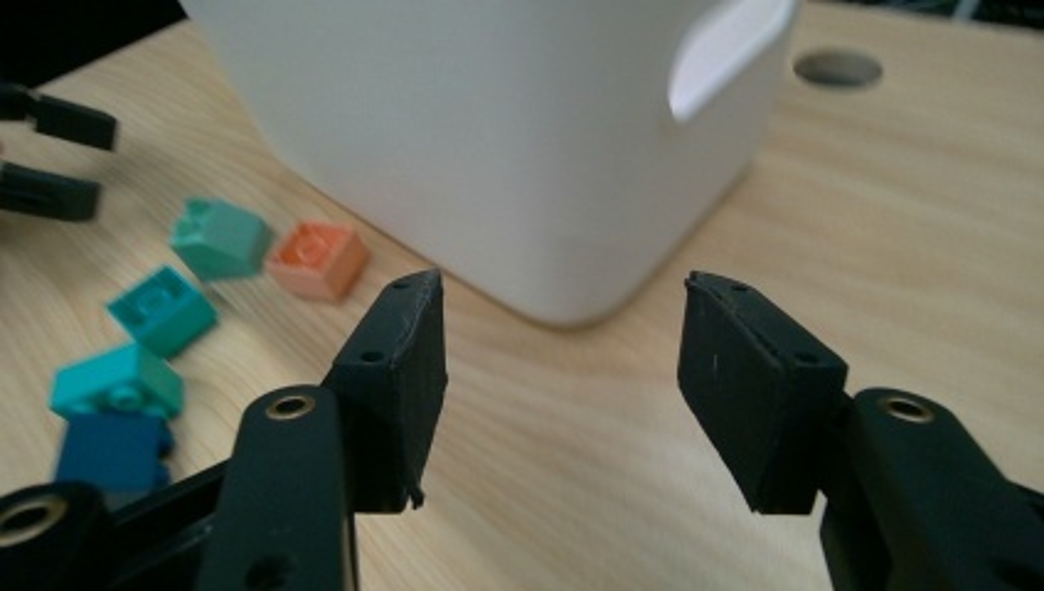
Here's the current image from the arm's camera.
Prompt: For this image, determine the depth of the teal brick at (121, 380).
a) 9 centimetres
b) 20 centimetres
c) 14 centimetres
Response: b) 20 centimetres

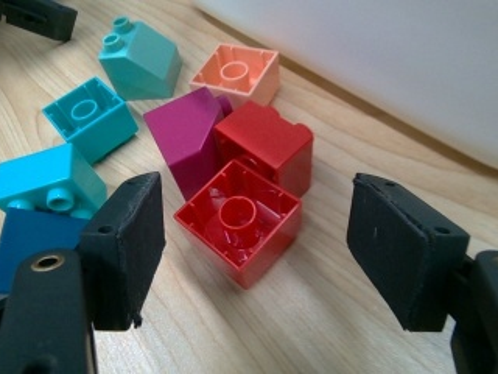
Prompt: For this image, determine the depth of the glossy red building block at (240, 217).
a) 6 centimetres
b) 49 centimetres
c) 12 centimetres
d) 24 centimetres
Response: c) 12 centimetres

